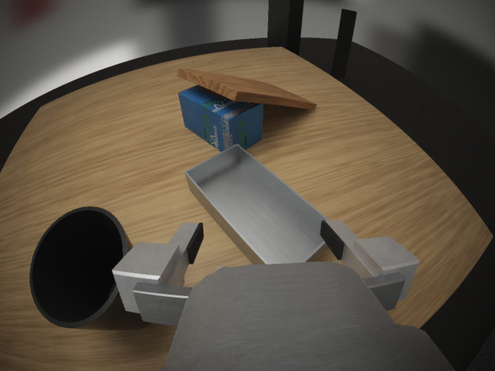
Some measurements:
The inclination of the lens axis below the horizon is 50 deg.
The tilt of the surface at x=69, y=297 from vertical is 8 deg.
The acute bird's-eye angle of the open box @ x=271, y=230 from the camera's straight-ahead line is 39 deg.
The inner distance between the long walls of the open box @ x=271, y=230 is 63 mm.
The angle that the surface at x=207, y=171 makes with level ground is 90 deg.
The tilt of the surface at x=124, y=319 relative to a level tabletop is 82 deg.
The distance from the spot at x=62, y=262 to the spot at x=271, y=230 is 180 mm.
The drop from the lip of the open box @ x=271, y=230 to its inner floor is 28 mm.
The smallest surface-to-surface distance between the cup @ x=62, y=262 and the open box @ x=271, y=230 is 75 mm.
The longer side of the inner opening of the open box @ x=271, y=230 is 136 mm.
